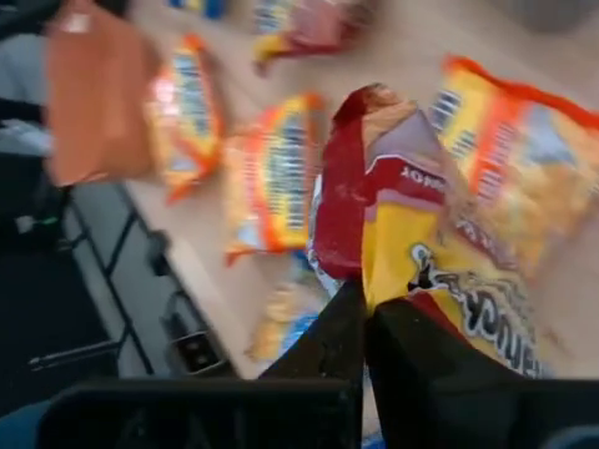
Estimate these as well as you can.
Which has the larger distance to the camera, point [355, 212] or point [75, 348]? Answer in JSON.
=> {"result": "point [75, 348]"}
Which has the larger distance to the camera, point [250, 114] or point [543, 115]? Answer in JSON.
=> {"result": "point [250, 114]"}
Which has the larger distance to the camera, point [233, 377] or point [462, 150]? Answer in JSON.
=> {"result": "point [233, 377]"}
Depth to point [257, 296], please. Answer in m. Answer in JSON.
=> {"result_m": 0.402}
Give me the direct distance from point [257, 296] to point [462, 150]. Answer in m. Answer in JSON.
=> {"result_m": 0.247}
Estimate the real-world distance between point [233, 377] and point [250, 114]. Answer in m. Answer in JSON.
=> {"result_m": 0.270}
